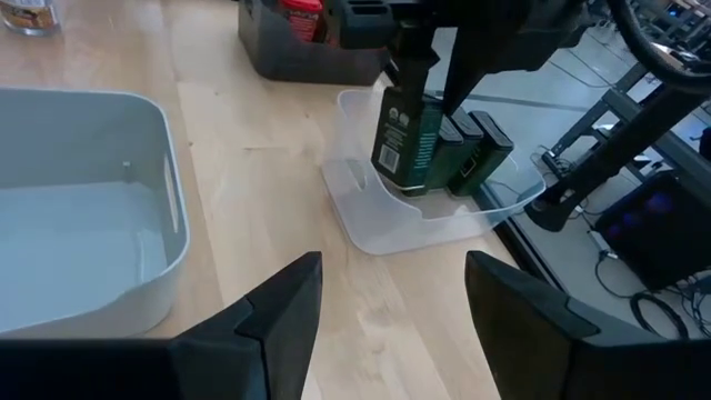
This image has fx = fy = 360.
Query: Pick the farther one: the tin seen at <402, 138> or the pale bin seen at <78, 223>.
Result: The tin.
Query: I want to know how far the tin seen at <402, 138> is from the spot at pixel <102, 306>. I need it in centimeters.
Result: 24.3 cm.
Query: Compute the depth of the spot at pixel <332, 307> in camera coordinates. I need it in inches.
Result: 11.0 in.
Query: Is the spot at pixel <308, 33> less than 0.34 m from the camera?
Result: No.
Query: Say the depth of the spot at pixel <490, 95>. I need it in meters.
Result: 2.811 m.
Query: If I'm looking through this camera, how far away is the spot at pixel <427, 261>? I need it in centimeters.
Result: 34.4 cm.
